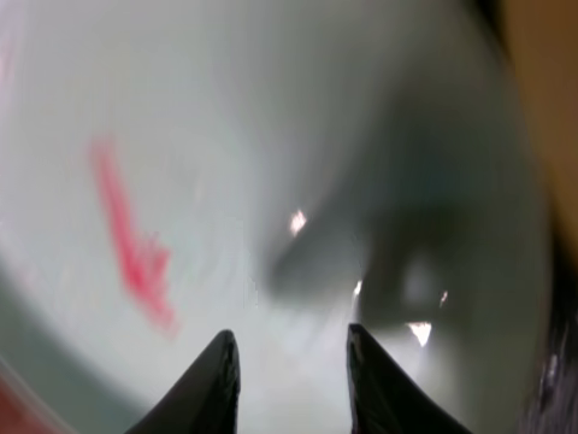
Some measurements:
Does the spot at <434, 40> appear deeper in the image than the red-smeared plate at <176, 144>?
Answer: no
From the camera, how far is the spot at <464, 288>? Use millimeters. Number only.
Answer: 90
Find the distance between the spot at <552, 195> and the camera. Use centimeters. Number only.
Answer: 7.5
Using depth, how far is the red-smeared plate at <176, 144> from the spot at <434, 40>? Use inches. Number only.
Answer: 2.6
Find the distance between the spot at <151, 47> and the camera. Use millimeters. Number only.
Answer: 97
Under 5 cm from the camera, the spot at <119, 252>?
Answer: no
